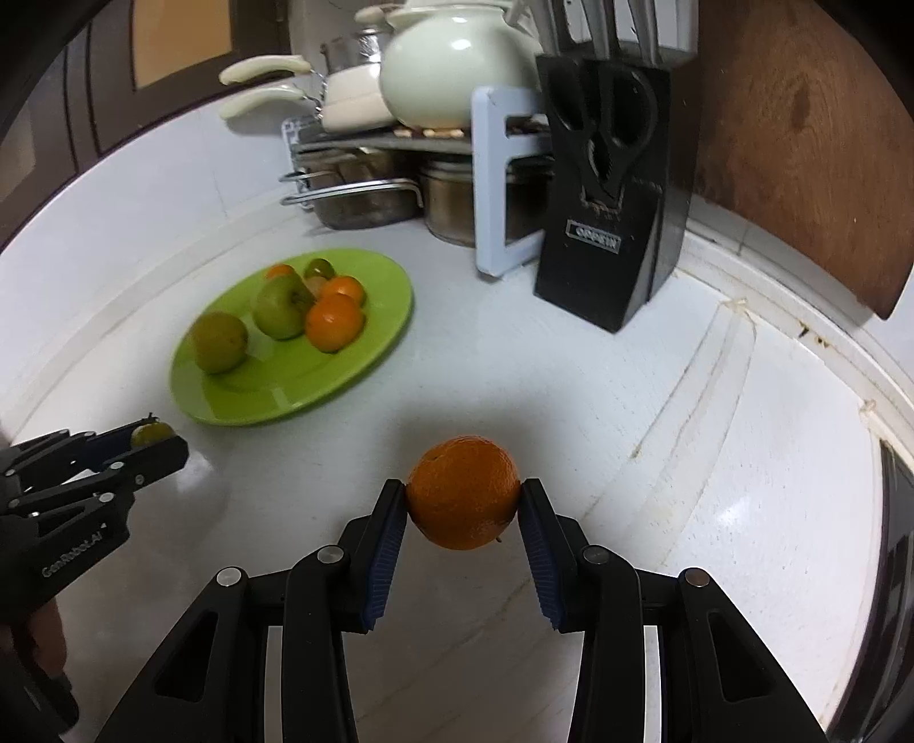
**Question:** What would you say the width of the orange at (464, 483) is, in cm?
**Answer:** 3.7 cm

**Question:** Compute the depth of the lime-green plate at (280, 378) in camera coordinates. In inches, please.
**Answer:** 8.8 in

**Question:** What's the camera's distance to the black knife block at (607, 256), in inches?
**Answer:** 8.6 in

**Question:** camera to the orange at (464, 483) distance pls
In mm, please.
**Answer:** 103 mm

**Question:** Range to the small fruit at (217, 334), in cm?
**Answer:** 20.7 cm

